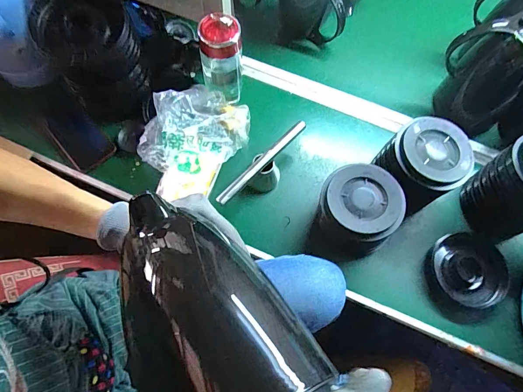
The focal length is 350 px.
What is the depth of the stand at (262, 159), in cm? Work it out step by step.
Edges: (218, 202), (305, 123)
Actual span ≈ 20.4 cm
Apparent span = √((305 − 218)² + (202 − 123)²) = 118 px
Depth = focal length × actual span / apparent span = 350 × 20.4 / 118 = 60.5 cm
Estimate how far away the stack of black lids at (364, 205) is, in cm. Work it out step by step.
Edges: (315, 213), (406, 213)
Actual span ≈ 14.7 cm
Apparent span = 406 − 315 = 91 px
Depth = focal length × actual span / apparent span = 350 × 14.7 / 91 = 56.5 cm
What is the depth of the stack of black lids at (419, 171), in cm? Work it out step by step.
Edges: (394, 177), (464, 132)
Actual span ≈ 13.9 cm
Apparent span = √((464 − 394)² + (177 − 132)²) = 83 px
Depth = focal length × actual span / apparent span = 350 × 13.9 / 83 = 58.6 cm
